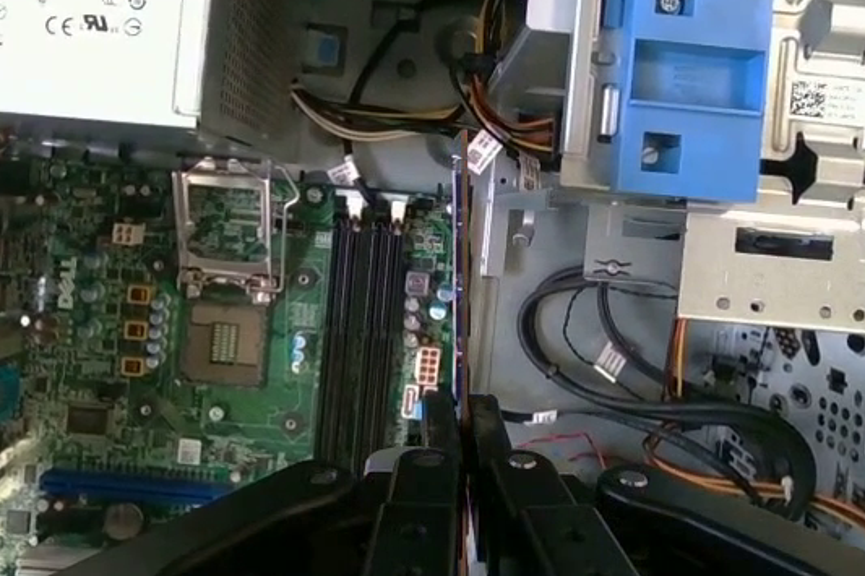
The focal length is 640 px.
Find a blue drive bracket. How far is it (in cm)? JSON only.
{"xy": [687, 10], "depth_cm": 17.7}
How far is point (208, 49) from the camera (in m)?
0.187
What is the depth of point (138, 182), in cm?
32.7
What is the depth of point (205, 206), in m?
0.325
